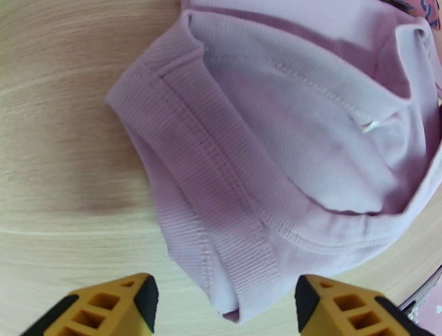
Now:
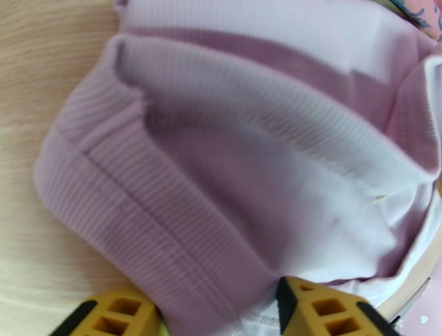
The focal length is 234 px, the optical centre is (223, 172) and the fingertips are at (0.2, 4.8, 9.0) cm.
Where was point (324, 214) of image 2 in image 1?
[327, 138]
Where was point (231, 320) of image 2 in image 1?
[252, 215]
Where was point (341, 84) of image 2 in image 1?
[330, 46]
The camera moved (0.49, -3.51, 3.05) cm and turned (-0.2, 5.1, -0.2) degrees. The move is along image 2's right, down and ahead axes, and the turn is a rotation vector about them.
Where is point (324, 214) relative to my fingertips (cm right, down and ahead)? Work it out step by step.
In image 1: (327, 138)
Lens distortion: too large to triangulate
Depth by eye ≈ 9.1 cm
Right of the camera ≈ 4.3 cm
Down from the camera ≈ 1.8 cm
Offset = (right, down, depth) - fingertips = (4.3, 1.8, 9.1) - (0.2, 4.8, 9.0) = (4.1, -3.0, 0.1) cm
Between the fingers? no
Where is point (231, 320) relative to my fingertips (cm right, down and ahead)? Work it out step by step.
In image 1: (252, 215)
Lens distortion: too large to triangulate
Depth by eye ≈ 7.5 cm
Right of the camera ≈ 0.3 cm
Down from the camera ≈ 5.6 cm
Offset = (right, down, depth) - fingertips = (0.3, 5.6, 7.5) - (0.2, 4.8, 9.0) = (0.1, 0.8, -1.5) cm
Between the fingers? yes
